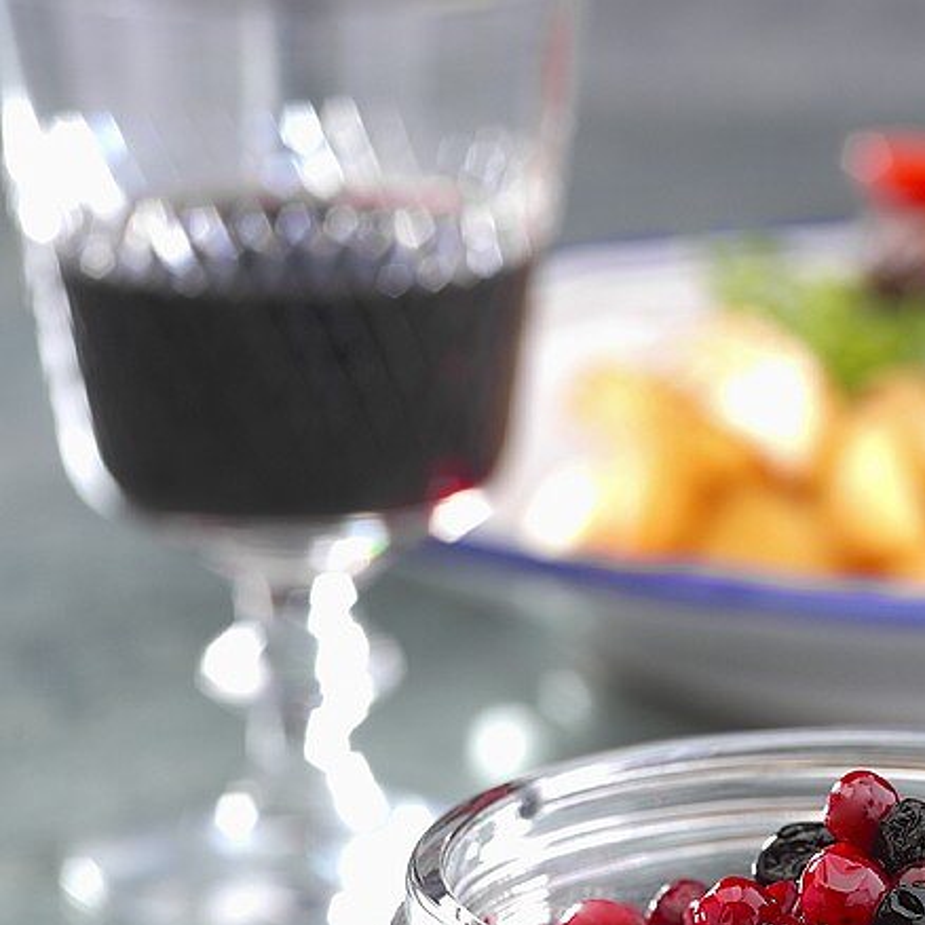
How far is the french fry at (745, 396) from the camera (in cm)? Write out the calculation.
Edges: (677, 346), (825, 452)
Real span ≈ 2.5 cm
Span in the image = √((825 - 677)² + (452 - 346)²) = 182 px
Focal length ≈ 7070 px
Depth = focal length × real span / span in the image = 7070 × 2.5 / 182 = 97.1 cm
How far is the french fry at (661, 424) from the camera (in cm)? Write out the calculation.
Edges: (571, 411), (750, 456)
Real span ≈ 2.5 cm
Span in the image = √((750 - 571)² + (456 - 411)²) = 185 px
Depth = focal length × real span / span in the image = 7070 × 2.5 / 185 = 95.5 cm
